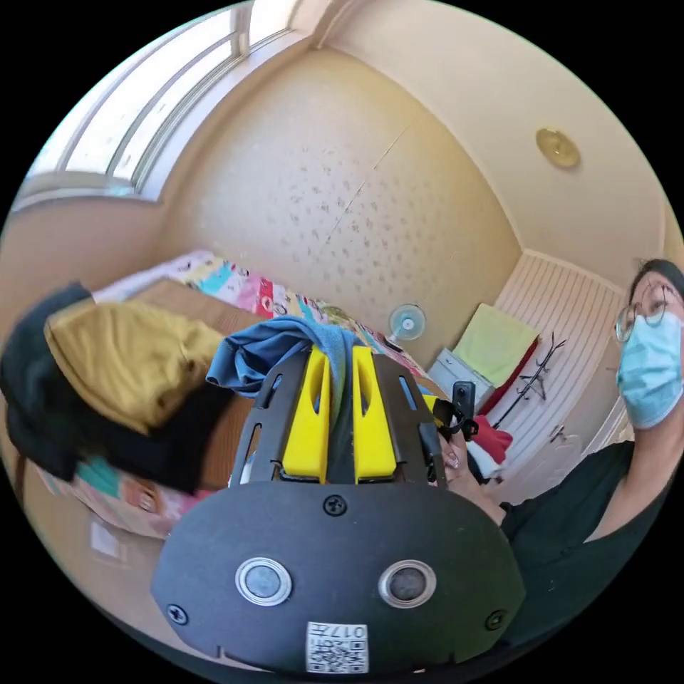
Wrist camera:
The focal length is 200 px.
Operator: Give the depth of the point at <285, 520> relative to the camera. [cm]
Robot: 4.1 cm.
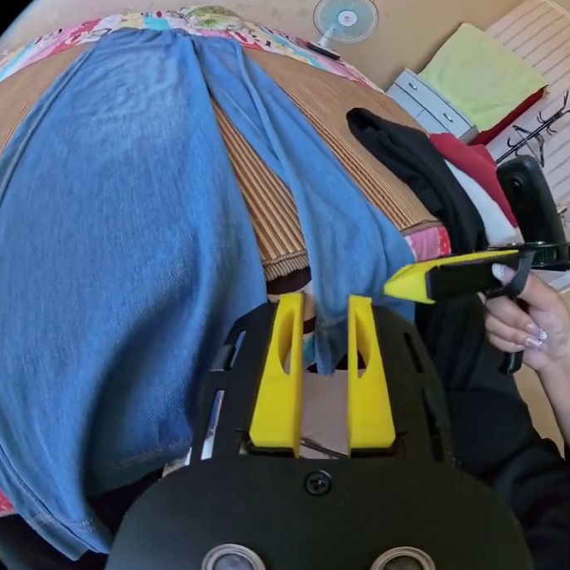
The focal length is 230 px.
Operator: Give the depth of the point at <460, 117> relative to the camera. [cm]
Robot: 133.1 cm.
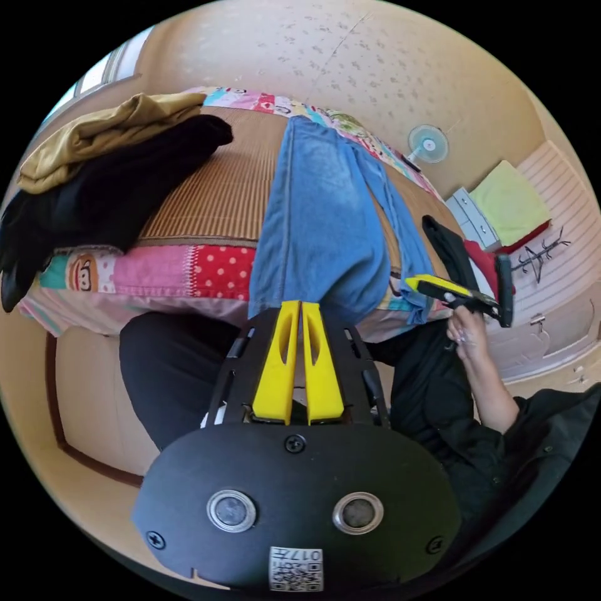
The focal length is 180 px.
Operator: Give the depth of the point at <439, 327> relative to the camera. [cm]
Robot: 46.6 cm.
